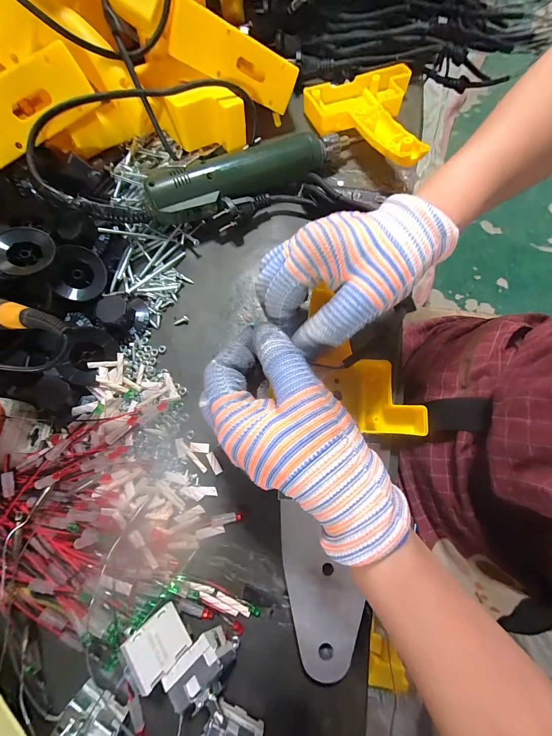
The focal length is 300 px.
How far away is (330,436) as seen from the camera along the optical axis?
0.146m

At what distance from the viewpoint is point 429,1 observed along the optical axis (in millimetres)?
375

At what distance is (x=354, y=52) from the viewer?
0.358 meters

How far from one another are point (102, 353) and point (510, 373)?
13.75 inches

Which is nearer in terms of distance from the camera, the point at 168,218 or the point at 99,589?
the point at 99,589

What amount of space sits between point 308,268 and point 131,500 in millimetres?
218

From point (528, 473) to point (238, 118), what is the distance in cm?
40.0

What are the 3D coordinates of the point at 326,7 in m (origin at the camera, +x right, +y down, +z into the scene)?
(0.060, -0.423, 0.354)

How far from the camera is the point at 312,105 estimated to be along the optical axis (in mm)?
344

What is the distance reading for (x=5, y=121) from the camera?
0.240 meters

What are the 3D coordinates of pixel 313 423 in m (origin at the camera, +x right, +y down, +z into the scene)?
(0.018, 0.027, 0.148)

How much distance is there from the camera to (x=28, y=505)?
0.767ft

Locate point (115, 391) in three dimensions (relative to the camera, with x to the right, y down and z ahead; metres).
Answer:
(-0.141, 0.020, 0.264)

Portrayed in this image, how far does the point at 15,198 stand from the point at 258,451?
0.336m

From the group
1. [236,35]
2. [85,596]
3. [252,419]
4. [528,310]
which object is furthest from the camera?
[528,310]

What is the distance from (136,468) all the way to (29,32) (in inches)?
14.99

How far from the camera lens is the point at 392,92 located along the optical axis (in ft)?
1.102

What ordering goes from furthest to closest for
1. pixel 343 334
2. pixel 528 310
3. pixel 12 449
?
pixel 528 310, pixel 12 449, pixel 343 334

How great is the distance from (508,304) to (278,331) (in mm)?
1294

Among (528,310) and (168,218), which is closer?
(168,218)

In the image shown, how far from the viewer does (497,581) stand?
0.285m

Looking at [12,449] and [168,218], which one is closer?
[12,449]

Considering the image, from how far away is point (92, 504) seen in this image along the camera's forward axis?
0.232 meters
